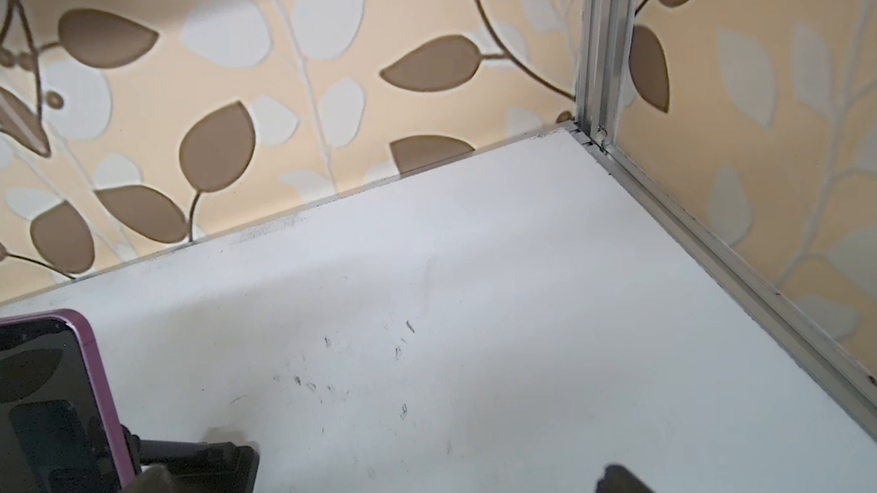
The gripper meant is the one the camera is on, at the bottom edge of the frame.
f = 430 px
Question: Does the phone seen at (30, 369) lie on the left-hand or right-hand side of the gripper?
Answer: left

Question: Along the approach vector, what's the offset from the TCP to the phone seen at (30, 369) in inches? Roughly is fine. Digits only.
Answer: 3

